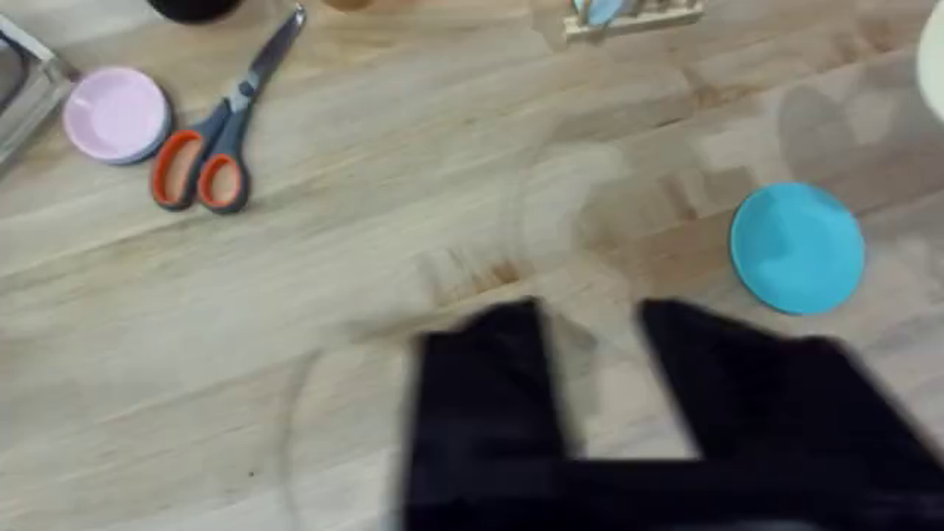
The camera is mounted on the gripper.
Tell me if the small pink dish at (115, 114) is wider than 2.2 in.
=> yes
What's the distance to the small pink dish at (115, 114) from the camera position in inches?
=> The small pink dish at (115, 114) is at a depth of 17.5 in.
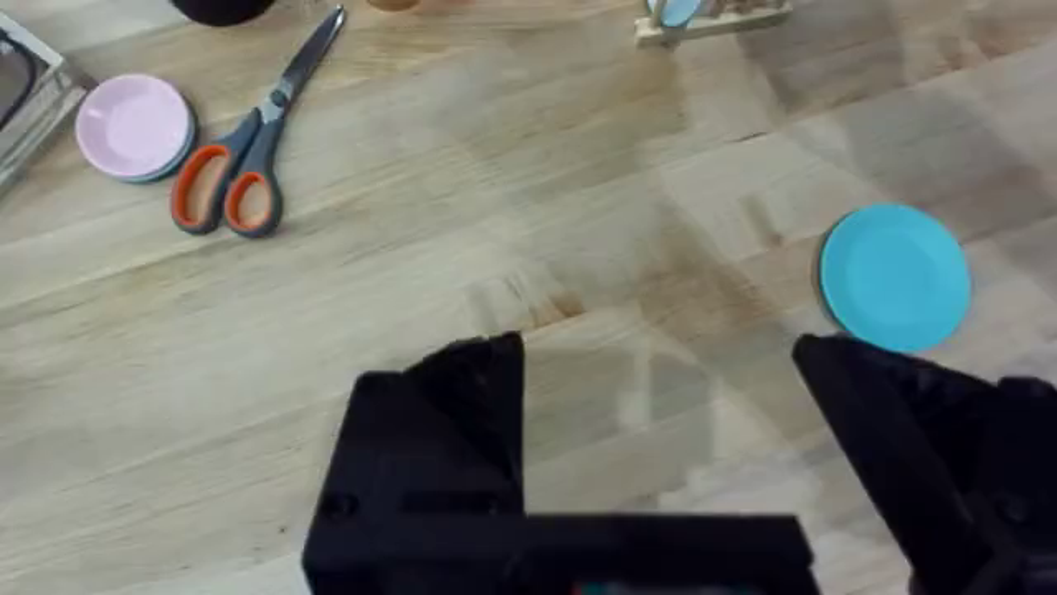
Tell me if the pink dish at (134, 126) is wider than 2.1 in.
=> yes
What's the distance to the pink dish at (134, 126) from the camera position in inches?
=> The pink dish at (134, 126) is at a depth of 17.6 in.
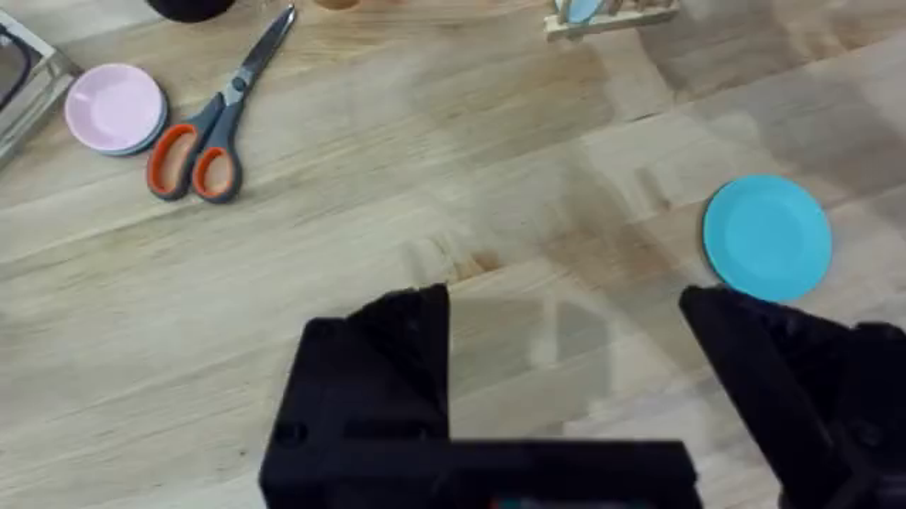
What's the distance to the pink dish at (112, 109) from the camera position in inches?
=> The pink dish at (112, 109) is at a depth of 17.6 in.
